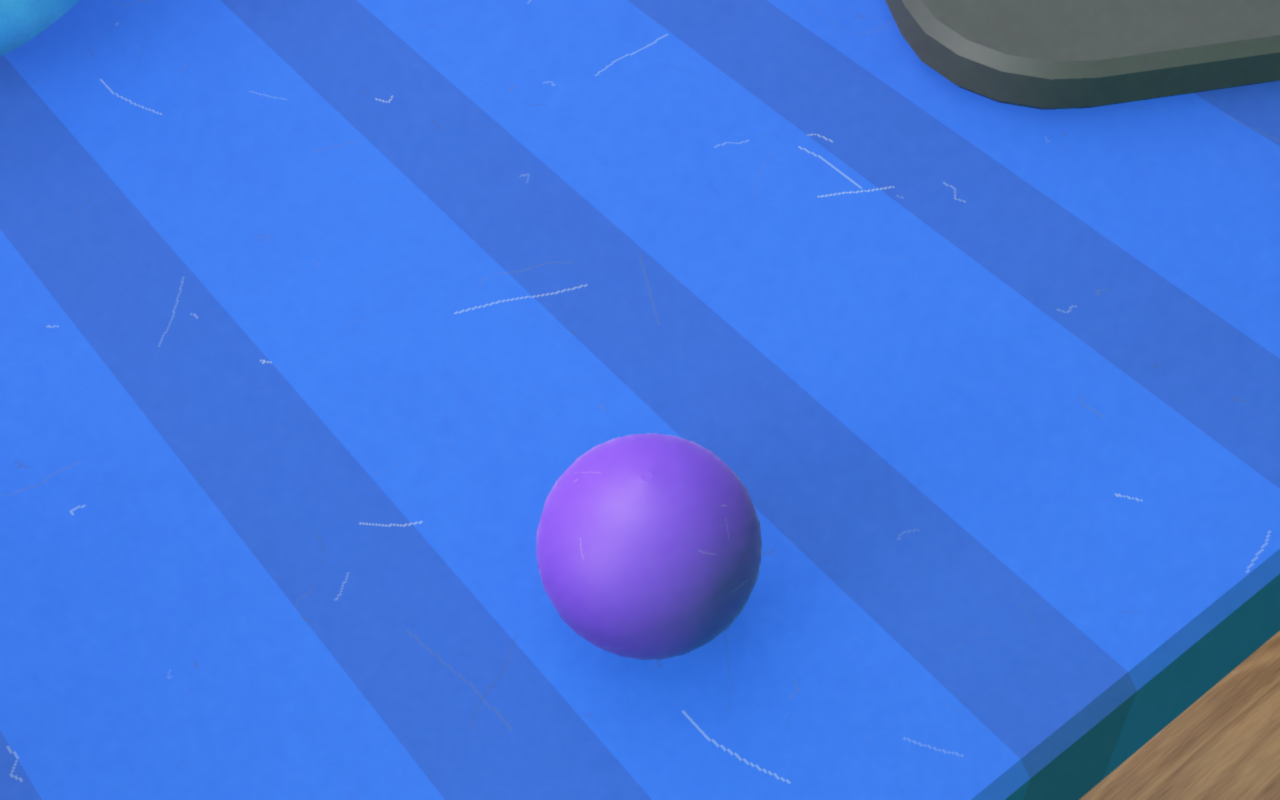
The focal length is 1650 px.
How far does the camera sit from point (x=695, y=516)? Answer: 19.2 centimetres.
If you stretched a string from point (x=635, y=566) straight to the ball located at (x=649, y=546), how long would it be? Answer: 0.3 centimetres.
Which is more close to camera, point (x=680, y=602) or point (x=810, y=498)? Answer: Point (x=680, y=602).
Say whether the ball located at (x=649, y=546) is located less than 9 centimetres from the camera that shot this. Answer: No.
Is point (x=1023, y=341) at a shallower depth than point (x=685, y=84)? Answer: Yes.
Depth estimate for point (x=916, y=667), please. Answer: 20.8 centimetres.
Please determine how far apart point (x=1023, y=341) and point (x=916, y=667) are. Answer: 6.0 centimetres.
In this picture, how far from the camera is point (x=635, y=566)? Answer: 19.1 centimetres.
